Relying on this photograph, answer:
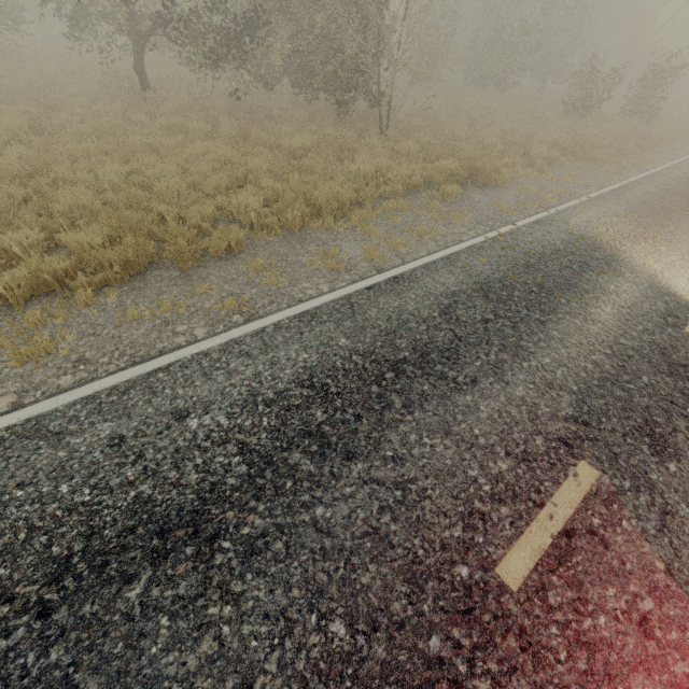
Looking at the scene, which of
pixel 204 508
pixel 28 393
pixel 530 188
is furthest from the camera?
pixel 530 188

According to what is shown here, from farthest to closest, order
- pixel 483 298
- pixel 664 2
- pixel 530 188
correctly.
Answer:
pixel 664 2, pixel 530 188, pixel 483 298

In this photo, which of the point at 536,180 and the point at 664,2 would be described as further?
the point at 664,2

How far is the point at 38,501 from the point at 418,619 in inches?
116

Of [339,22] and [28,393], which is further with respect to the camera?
[339,22]

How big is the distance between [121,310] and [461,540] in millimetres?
4757

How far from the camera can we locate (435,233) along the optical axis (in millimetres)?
7258

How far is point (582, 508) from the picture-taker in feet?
9.69

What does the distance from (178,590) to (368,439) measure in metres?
1.81

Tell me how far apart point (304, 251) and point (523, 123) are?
16.8 meters

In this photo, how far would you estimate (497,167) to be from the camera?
34.8 ft

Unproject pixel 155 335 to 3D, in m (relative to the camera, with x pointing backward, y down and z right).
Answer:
(-4.39, -0.12, -2.41)

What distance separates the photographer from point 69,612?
7.17 ft

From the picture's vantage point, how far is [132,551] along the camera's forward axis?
96.7 inches

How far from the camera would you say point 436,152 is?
1085cm

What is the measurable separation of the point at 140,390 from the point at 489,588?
11.7 feet

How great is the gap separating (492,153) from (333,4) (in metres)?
7.97

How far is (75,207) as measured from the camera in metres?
6.06

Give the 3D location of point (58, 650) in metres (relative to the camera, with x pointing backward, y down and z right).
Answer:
(-2.05, 1.82, -1.70)

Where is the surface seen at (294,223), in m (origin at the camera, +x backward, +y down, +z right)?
(-6.78, -2.38, -0.98)

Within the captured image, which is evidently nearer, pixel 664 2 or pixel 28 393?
pixel 28 393

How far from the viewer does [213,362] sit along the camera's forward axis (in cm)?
393

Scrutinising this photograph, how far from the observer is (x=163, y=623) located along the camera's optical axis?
2.18 metres
